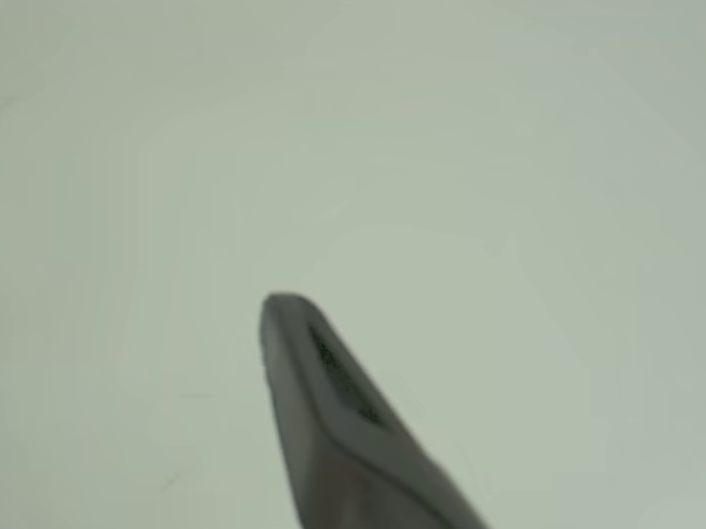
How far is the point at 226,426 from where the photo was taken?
0.80 meters

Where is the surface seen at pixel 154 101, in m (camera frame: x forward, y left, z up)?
(0.628, 0.153, 0.131)

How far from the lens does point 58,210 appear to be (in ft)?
2.13

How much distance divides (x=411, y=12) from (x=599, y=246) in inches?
10.92

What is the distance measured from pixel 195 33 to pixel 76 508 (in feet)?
1.69

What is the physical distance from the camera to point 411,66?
0.67 metres

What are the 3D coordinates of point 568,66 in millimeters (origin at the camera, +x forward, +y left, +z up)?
(702, -158, 154)

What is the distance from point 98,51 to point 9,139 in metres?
0.10

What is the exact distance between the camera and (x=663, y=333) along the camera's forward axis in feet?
2.81

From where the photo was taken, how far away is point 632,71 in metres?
0.72

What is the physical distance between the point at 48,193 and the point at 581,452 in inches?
23.27

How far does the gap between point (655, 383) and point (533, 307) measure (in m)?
0.16

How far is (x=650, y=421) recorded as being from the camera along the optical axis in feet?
2.97

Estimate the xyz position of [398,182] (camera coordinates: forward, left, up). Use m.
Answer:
(0.717, -0.034, 0.069)

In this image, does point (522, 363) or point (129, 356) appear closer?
point (129, 356)

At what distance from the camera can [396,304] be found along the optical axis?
776 millimetres

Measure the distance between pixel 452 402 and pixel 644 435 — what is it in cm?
19.8

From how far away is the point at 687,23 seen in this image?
709mm

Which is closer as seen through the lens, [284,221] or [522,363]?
[284,221]

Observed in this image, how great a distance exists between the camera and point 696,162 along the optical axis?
770 mm

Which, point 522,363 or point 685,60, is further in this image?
point 522,363
